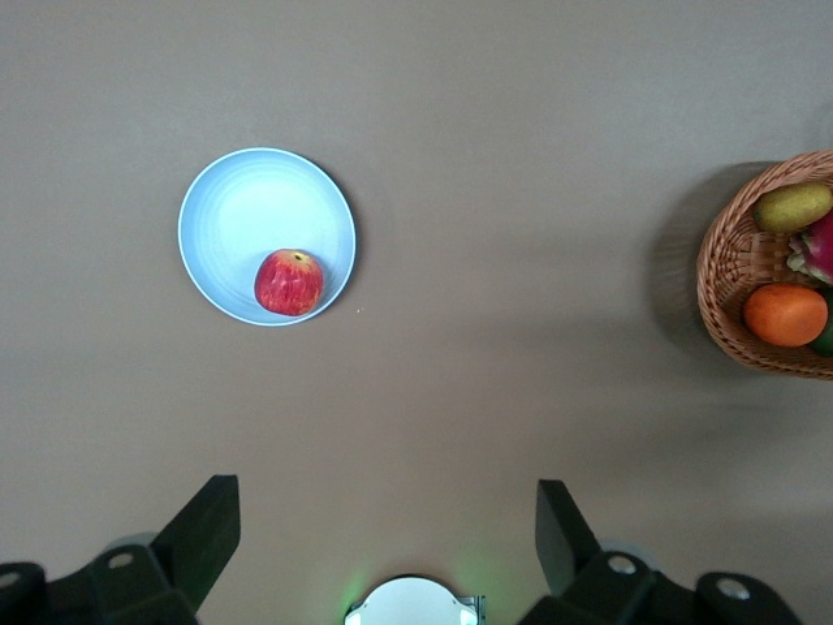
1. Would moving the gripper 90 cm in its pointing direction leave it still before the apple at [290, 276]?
No.
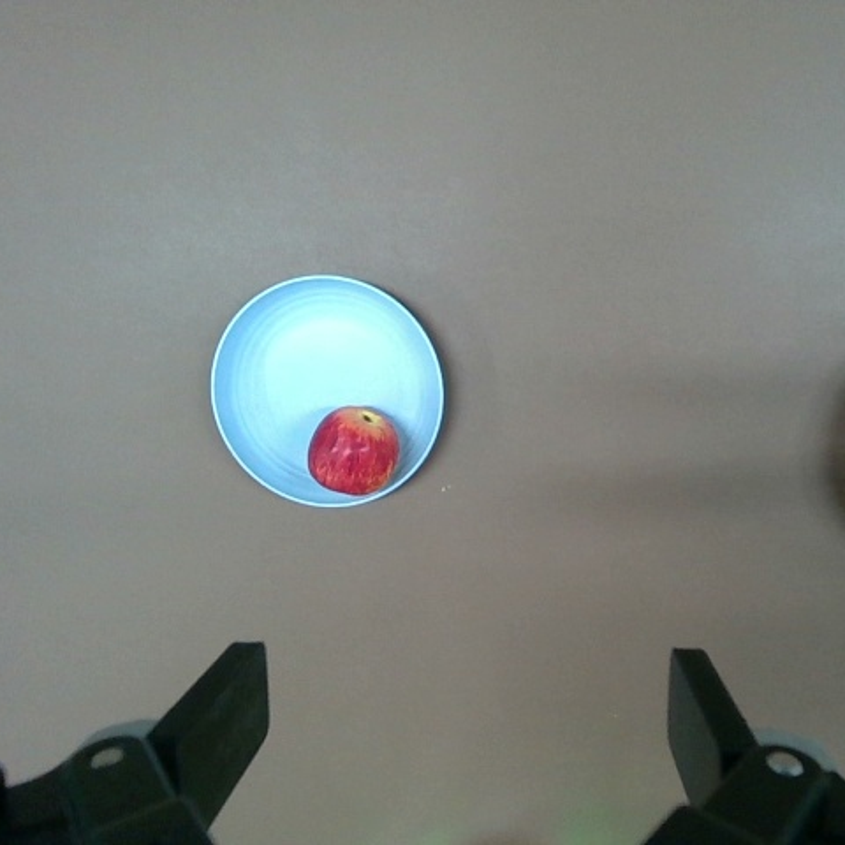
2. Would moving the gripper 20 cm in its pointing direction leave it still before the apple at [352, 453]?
Yes.
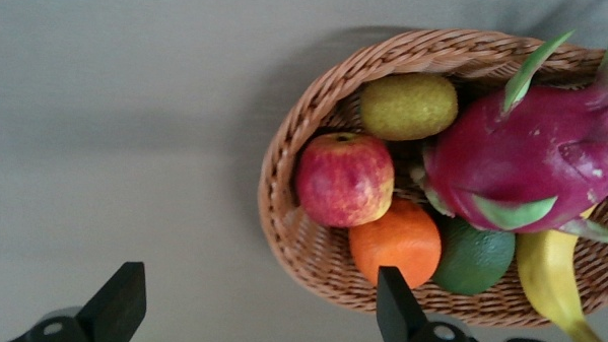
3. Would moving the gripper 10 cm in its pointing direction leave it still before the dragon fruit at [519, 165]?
No.
